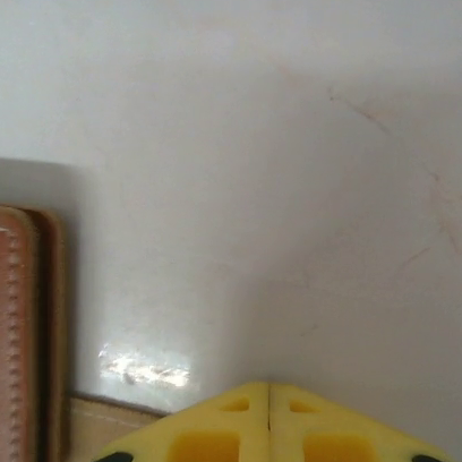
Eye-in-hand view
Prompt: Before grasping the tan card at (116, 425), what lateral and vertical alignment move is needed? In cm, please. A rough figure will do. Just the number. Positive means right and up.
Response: [-3, -1]

